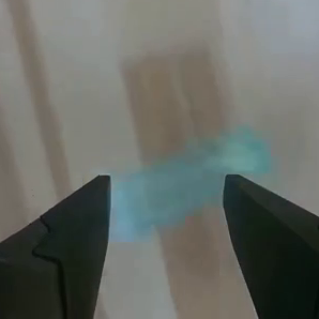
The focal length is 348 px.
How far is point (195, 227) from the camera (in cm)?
15.9
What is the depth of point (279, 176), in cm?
14.9
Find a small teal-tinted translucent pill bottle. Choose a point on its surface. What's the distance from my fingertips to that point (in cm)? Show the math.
Where the fingertips would meet: pixel (168, 187), depth ≈ 10.9 cm
Small teal-tinted translucent pill bottle: pixel (185, 182), depth ≈ 15.5 cm
Ahead = object depth - fingertip depth = 15.5 - 10.9 = 4.6 cm
Right of the fingertips ≈ 1.2 cm
Down from the fingertips ≈ 0.6 cm
Total distance = √(ahead² + right² + down²) = √(4.6² + 1.2² + 0.6²) = 4.8 cm
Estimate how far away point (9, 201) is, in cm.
17.0
